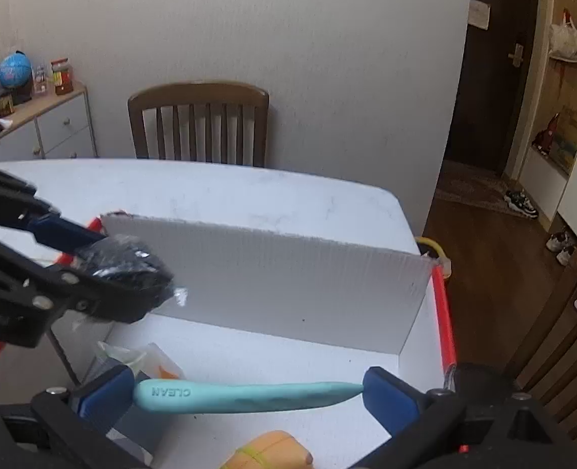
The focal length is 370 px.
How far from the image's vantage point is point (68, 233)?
177 millimetres

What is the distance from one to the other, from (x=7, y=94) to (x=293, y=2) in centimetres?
100.1

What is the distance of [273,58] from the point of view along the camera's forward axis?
1.100 m

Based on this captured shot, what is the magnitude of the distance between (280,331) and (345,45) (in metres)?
1.013

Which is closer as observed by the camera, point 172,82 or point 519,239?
point 172,82

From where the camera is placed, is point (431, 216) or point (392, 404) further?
point (431, 216)

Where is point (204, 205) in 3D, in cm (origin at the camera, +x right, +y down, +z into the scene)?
(-11.7, -4.2, 51.9)

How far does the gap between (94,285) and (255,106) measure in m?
1.070

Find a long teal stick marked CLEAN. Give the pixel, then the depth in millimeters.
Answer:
(244, 396), 128 millimeters

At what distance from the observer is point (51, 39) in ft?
3.471

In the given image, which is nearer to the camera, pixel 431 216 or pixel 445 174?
pixel 431 216

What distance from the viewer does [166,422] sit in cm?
24.1

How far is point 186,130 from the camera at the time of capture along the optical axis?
1.212m

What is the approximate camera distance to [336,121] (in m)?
1.196

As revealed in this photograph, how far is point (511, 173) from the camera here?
8.646 feet

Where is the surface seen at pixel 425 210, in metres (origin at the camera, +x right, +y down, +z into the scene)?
(0.514, -0.100, 1.341)

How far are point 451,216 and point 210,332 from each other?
2138 mm

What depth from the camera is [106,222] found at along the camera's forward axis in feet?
0.950
